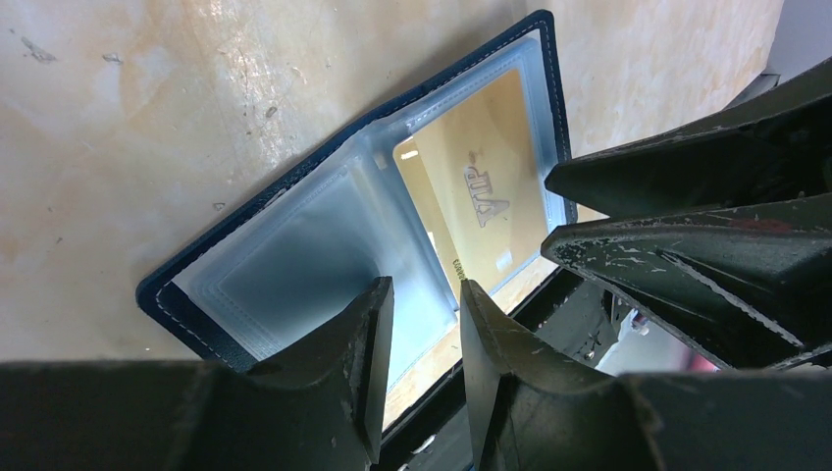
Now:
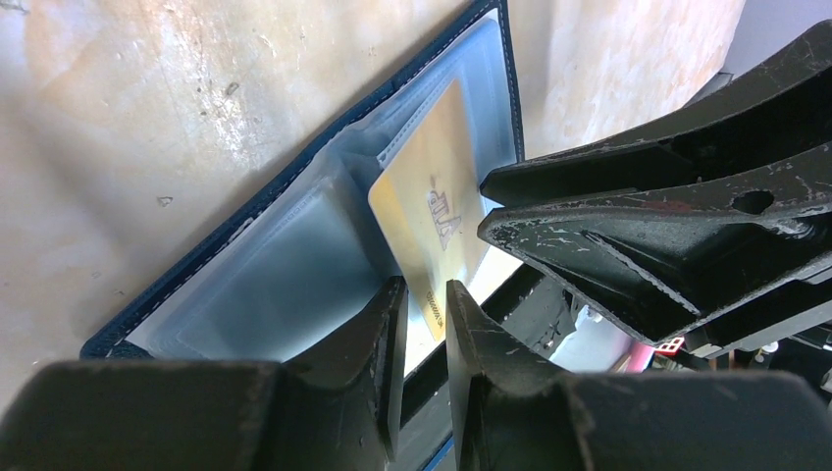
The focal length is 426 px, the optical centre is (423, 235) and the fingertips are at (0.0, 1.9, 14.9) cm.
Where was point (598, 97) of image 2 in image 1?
[620, 105]
